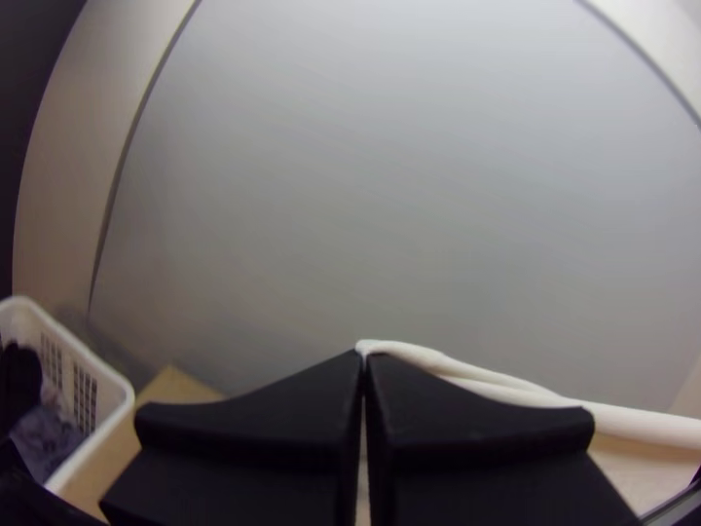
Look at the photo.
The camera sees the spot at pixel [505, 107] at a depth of 59.3 cm.
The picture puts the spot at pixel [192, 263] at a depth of 72.3 cm.
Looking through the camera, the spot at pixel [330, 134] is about 64.1 cm away.
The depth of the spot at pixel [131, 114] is 66.4 cm.
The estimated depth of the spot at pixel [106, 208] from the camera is 70.9 cm.
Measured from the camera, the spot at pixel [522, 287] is 66.6 cm away.
